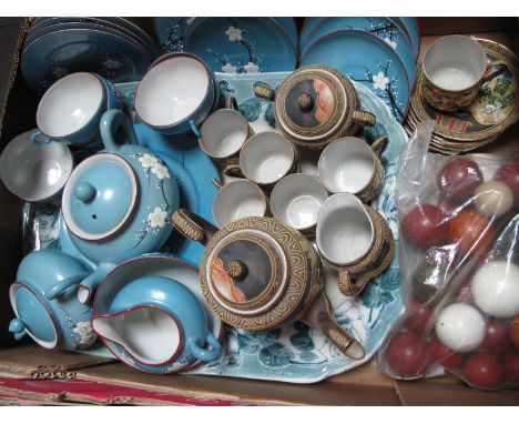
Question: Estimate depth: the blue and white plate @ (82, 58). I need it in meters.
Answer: 0.92 meters.

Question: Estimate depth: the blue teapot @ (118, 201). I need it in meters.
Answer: 0.80 meters.

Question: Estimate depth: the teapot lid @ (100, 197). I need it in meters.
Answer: 0.80 meters.

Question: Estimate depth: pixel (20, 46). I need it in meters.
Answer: 0.89 meters.

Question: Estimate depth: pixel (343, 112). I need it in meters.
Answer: 0.79 meters.

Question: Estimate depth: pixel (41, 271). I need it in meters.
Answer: 0.82 meters.

